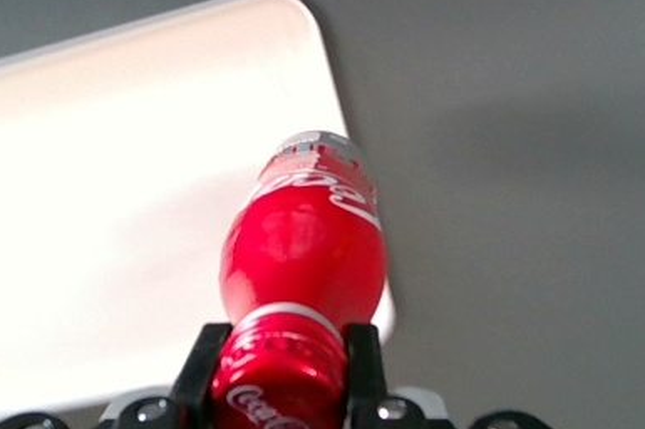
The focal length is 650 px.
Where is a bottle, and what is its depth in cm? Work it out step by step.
Location: (304, 262)
Edge pixels: (221, 295), (375, 309)
Apparent size = √((375 − 221)² + (309 − 295)²) = 155 px
Physical size ≈ 4.0 cm
Distance from the camera = focal length × physical size ÷ apparent size = 650 × 4.0 ÷ 155 = 16.8 cm
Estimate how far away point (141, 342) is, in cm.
49.3
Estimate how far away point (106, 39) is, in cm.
45.0
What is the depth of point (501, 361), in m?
0.47
